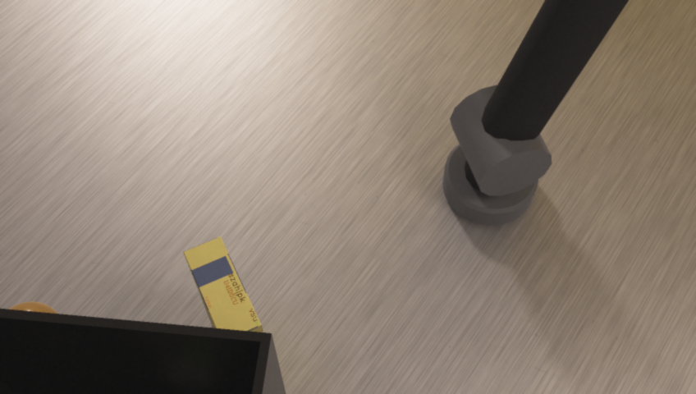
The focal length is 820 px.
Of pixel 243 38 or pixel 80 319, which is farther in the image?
pixel 243 38

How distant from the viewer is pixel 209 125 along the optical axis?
1044 millimetres

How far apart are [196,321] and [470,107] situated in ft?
1.255

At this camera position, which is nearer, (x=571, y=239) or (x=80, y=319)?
(x=80, y=319)

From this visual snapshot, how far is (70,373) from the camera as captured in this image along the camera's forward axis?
786mm

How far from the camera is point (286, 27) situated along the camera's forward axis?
1.130 meters

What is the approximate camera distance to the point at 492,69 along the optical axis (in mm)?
1088

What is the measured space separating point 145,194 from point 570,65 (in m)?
0.521

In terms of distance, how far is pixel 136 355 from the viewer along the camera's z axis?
719 millimetres

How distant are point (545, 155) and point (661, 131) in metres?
0.249

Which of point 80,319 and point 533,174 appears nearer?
point 80,319

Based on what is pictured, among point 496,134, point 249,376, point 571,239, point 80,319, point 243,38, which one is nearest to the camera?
point 80,319

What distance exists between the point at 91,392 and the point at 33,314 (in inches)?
7.50

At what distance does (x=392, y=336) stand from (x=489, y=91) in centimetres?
28.8

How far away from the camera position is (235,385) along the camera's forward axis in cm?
76.5

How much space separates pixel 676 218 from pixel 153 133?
64.9 cm

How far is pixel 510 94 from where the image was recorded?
2.701 ft

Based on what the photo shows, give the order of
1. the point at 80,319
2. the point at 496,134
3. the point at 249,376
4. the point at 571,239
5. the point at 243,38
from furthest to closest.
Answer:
the point at 243,38 → the point at 571,239 → the point at 496,134 → the point at 249,376 → the point at 80,319

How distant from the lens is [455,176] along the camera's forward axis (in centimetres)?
96.0

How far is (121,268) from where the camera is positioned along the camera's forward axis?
3.085ft

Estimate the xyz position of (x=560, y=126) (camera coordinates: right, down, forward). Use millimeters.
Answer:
(270, -89, 1038)

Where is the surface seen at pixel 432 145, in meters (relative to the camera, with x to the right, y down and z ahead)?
(0.106, -0.064, 1.025)

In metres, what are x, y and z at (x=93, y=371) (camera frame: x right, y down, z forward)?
(-0.240, 0.165, 0.772)
